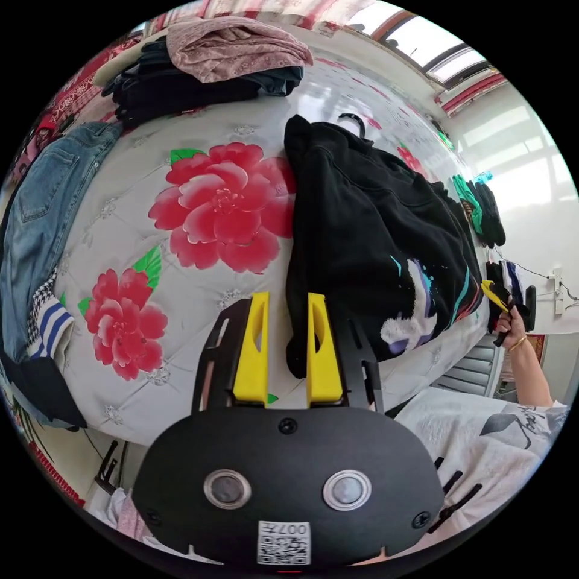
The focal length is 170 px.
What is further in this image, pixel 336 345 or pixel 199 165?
pixel 199 165

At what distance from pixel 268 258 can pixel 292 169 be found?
0.434 feet

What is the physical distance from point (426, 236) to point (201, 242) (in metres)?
0.29

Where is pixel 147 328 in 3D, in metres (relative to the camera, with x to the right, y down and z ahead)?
(-0.152, 0.035, 0.137)

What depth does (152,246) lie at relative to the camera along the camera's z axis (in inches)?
5.59

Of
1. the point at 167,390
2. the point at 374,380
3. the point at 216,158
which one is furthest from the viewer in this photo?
the point at 216,158

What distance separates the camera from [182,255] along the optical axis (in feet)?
0.50

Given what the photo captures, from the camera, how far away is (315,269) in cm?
17.7

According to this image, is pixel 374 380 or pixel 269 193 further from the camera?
pixel 269 193

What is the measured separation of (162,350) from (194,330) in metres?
0.04

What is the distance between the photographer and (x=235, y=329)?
0.290 ft

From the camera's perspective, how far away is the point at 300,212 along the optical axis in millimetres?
182

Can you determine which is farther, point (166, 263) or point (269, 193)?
point (269, 193)

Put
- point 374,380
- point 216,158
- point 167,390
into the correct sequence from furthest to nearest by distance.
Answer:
point 216,158 > point 167,390 > point 374,380

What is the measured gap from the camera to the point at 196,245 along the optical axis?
15.6cm

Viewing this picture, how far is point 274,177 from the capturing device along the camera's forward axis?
0.18m

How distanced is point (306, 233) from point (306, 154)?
11.0cm

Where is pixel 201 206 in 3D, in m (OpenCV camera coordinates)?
(-0.102, -0.099, 0.159)

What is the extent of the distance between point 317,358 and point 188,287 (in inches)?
5.68

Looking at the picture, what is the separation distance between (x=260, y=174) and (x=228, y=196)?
0.176 feet

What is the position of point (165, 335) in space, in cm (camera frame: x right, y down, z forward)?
(-13.0, 4.1, 14.2)

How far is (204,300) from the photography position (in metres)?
0.16

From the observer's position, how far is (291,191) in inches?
7.48
